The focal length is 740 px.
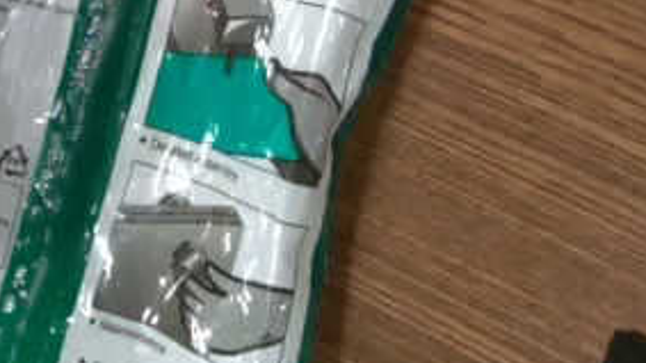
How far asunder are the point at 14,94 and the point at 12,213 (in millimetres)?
29

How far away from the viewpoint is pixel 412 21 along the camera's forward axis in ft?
0.578

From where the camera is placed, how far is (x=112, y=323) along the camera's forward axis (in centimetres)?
17.4

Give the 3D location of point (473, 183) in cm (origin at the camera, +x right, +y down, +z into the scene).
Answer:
(3.5, 0.0, 17.9)

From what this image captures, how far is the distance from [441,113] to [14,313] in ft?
0.370

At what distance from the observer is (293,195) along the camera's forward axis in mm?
167

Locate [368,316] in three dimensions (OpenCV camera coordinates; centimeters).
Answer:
(1.0, 3.2, 18.5)

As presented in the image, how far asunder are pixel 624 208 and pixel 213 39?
10.0 cm

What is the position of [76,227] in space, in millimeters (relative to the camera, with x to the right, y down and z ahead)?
(-59, 11, 174)

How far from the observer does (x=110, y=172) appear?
17.2cm

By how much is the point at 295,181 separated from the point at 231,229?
0.060ft

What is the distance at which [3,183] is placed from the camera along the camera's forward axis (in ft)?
0.572

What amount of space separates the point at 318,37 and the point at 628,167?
0.248 feet

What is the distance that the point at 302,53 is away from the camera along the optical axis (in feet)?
0.537

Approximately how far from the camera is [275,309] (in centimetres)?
16.9

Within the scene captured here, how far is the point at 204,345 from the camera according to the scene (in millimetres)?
172

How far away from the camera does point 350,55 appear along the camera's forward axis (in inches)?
6.43

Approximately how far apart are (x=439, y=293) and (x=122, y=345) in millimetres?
75

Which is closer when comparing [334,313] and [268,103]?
[268,103]
